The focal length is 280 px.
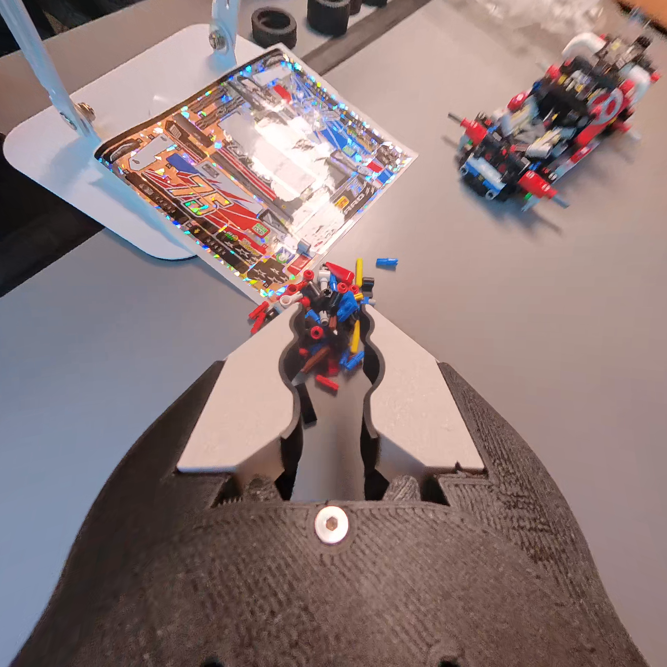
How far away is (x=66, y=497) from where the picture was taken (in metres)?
0.141

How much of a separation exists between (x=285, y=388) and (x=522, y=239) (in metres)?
0.258

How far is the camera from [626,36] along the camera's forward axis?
381 millimetres

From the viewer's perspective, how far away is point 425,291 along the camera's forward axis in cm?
21.3

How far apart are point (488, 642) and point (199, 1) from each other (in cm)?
47.3

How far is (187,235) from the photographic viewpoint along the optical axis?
0.191 metres

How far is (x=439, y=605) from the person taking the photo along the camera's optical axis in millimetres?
41

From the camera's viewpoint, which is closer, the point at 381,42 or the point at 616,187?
the point at 616,187

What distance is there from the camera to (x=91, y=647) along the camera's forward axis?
0.038 m

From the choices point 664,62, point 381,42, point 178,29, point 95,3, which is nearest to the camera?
point 178,29

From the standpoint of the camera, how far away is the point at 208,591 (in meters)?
0.043

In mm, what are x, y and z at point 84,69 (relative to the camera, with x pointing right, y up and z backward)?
(-206, 219, -231)

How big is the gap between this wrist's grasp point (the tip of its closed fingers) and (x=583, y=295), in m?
0.225

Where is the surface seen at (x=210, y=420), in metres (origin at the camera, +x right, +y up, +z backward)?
(-0.032, -0.023, -0.074)

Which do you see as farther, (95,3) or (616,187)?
(95,3)

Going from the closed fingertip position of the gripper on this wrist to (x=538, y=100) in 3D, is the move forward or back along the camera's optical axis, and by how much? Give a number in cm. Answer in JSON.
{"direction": "forward", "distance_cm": 8.8}

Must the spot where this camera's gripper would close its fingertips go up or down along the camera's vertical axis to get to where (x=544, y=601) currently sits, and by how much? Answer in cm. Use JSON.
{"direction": "down", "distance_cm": 5.5}

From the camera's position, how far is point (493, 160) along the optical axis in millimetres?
234

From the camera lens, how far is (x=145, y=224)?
19.2cm

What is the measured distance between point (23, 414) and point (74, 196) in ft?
0.472

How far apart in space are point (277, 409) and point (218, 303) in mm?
132

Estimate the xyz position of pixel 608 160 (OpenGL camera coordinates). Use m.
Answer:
(0.288, 0.181, -0.294)

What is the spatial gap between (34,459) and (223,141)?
9.28 inches

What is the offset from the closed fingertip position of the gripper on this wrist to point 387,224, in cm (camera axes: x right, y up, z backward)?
(4.4, 7.4, -7.5)

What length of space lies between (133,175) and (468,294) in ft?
0.837

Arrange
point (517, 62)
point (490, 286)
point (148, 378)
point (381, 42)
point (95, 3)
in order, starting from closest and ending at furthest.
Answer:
point (148, 378) → point (490, 286) → point (381, 42) → point (517, 62) → point (95, 3)
